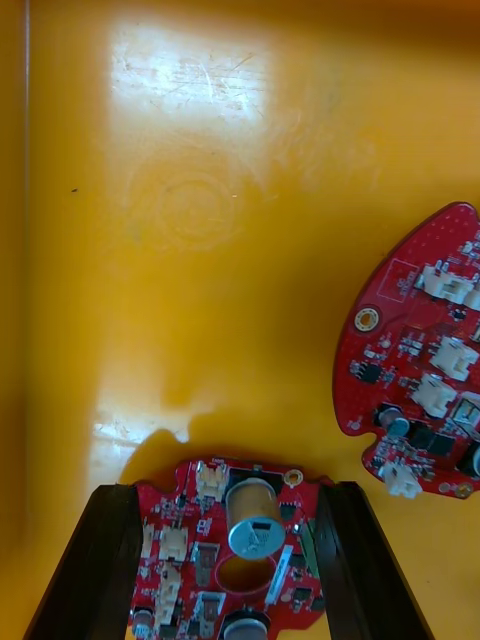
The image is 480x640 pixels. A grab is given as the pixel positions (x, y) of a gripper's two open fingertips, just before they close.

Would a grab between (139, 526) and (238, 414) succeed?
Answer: No

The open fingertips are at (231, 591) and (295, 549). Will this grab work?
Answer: No

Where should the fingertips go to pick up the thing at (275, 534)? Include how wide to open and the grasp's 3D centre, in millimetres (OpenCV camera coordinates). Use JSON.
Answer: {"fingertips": [[202, 532], [288, 462]], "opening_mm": 38, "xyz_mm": [4, 56, 115]}

